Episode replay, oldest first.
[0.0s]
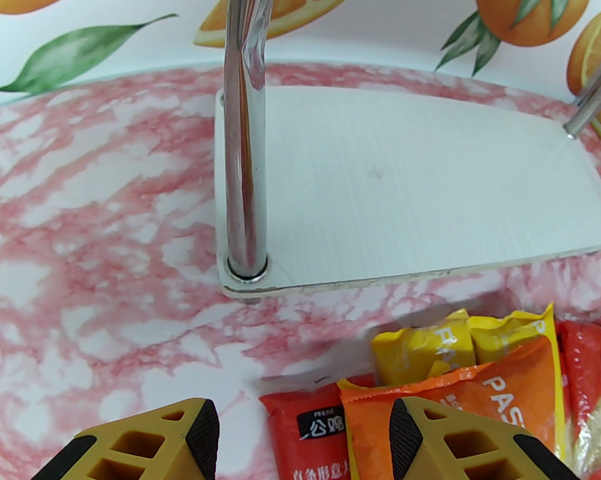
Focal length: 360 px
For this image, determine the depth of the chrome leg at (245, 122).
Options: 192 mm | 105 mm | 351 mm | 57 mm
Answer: 105 mm
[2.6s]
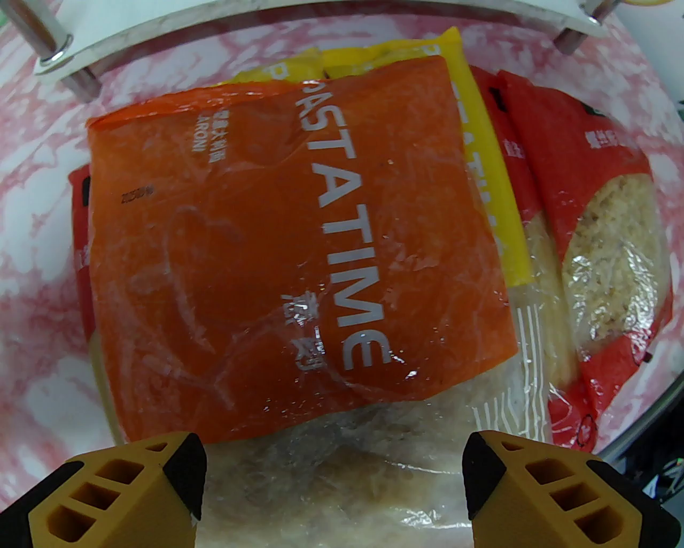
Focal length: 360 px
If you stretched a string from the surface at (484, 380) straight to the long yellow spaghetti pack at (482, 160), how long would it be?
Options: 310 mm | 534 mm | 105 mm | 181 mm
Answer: 105 mm
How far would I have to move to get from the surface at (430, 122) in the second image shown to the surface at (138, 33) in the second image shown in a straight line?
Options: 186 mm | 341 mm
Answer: 186 mm
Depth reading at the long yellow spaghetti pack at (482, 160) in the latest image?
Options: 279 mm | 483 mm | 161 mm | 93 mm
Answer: 161 mm
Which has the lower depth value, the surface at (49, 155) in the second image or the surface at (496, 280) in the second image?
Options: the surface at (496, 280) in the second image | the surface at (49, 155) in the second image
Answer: the surface at (496, 280) in the second image
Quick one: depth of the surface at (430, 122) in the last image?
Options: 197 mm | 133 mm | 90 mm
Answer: 133 mm
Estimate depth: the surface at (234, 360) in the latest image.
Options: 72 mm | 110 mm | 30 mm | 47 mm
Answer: 110 mm
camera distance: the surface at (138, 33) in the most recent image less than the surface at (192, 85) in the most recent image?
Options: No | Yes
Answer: Yes
